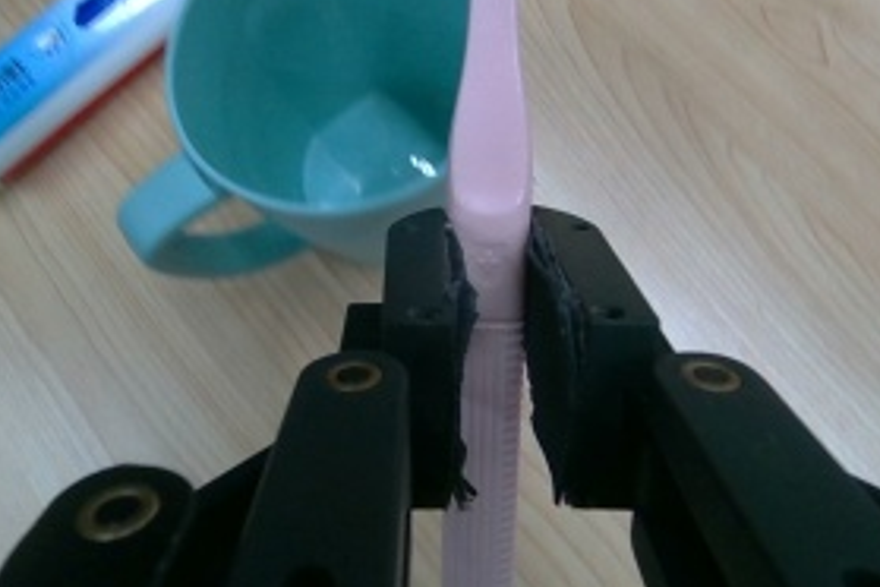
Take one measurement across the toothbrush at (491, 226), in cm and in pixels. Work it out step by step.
Actual span ≈ 1.1 cm
Edges: (451, 226), (527, 227)
Apparent span = √((527 - 451)² + (227 - 226)²) = 76 px
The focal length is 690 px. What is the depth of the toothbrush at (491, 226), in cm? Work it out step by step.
Distance from the camera = focal length · actual span / apparent span = 690 · 1.1 / 76 = 10.0 cm
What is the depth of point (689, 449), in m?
0.06
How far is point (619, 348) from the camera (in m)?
0.07
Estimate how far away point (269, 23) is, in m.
0.20
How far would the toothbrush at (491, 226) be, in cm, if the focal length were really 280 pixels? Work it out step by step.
Distance from the camera = focal length · actual span / apparent span = 280 · 1.1 / 76 = 4.1 cm
